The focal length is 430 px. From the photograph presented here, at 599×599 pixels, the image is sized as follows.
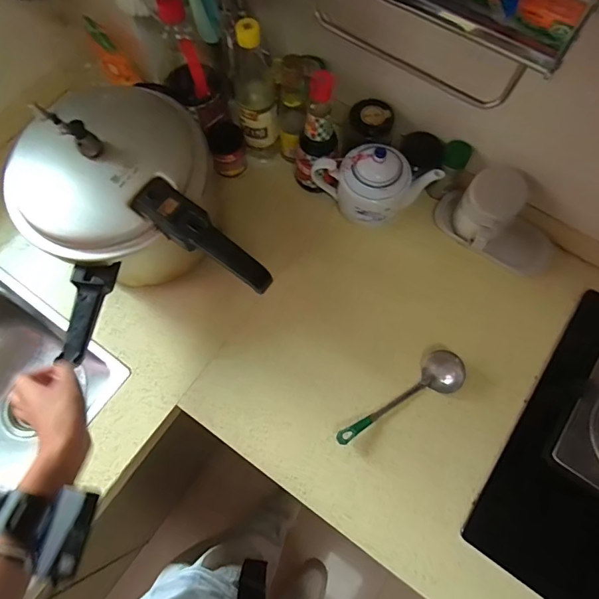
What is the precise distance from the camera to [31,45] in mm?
725

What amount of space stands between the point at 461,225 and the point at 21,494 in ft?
2.187

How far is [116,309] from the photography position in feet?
2.307

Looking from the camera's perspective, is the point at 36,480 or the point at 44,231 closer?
the point at 36,480

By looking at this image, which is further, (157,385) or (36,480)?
(157,385)

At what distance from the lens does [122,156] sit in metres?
0.547

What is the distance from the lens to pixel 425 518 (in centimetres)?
60.2

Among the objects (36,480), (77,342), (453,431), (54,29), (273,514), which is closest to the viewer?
(36,480)

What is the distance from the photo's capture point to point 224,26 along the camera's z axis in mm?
563

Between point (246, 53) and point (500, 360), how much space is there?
1.929ft

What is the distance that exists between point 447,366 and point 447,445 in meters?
0.112

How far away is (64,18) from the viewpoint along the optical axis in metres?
0.733

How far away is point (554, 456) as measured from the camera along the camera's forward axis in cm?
63.0

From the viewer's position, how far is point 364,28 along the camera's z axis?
0.661m

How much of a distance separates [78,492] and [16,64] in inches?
28.43

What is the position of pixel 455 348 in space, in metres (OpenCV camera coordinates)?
(0.249, 0.079, 0.689)

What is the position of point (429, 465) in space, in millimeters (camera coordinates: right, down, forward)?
(187, 239, 622)

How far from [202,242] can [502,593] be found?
0.604 meters

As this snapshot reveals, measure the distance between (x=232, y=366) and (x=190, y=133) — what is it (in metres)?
0.339

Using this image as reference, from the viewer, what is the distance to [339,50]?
0.761 m

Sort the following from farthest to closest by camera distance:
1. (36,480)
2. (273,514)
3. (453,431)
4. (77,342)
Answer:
(273,514) → (453,431) → (77,342) → (36,480)

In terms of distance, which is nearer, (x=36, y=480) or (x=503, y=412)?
(x=36, y=480)

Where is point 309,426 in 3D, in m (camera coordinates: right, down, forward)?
(0.014, 0.187, 0.642)
